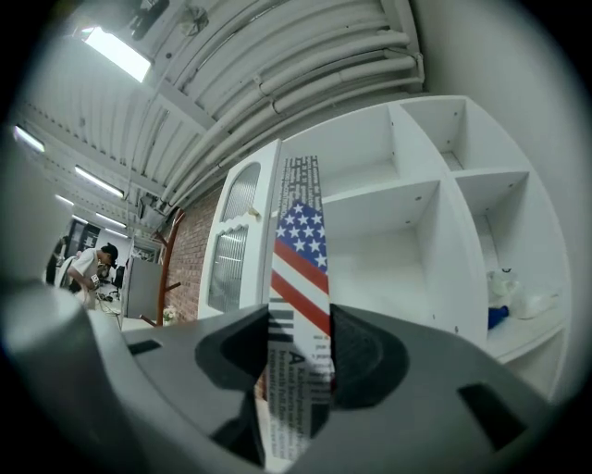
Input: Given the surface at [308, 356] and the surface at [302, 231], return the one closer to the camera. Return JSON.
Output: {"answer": "surface at [308, 356]"}
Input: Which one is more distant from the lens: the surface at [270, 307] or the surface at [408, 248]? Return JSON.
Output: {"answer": "surface at [408, 248]"}
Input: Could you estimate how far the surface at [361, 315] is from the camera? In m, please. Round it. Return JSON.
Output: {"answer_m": 0.07}
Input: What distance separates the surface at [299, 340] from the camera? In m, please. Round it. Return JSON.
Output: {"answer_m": 0.07}
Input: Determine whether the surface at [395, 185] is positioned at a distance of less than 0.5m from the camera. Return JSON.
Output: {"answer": true}
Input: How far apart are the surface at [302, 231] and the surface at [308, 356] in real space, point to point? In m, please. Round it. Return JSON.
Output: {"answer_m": 0.08}
